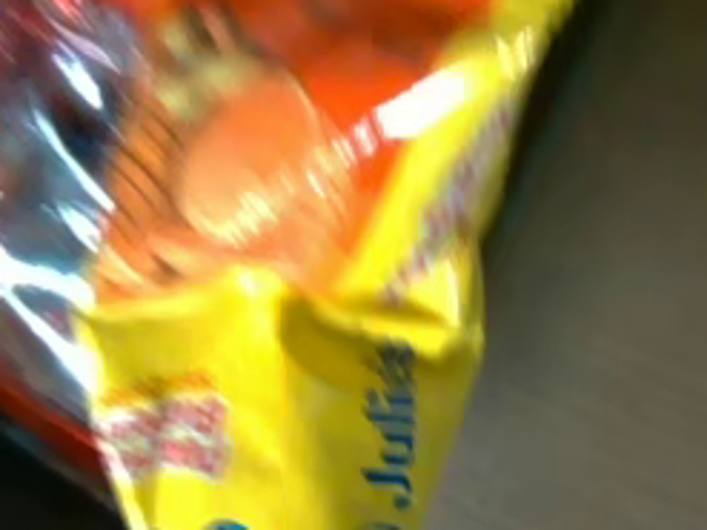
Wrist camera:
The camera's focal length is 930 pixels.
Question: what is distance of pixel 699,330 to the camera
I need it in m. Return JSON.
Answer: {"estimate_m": 0.208}

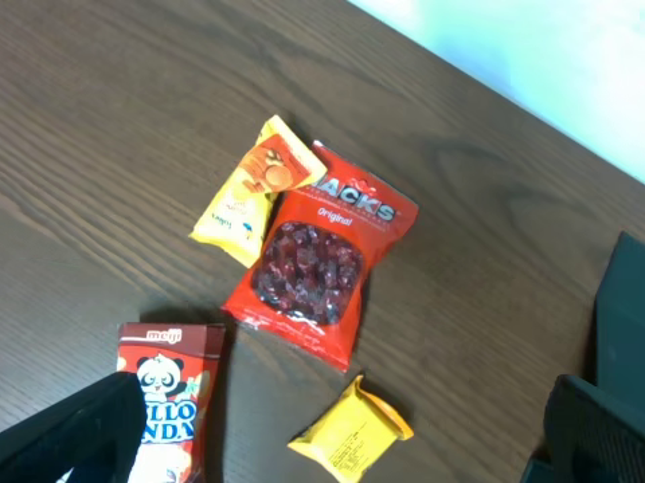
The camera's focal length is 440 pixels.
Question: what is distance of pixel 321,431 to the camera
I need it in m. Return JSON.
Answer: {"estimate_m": 0.338}

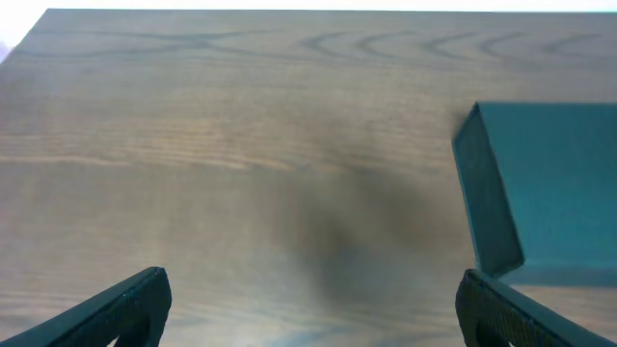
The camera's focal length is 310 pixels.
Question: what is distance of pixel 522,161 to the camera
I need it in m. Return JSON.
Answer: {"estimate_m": 0.300}

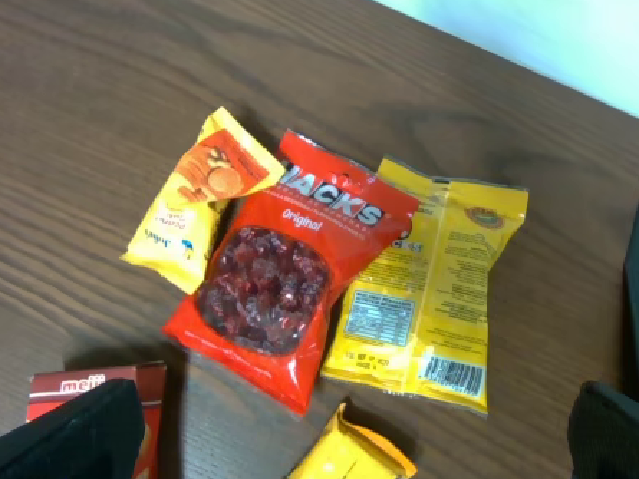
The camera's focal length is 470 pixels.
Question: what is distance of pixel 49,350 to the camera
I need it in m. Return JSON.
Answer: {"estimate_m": 0.321}

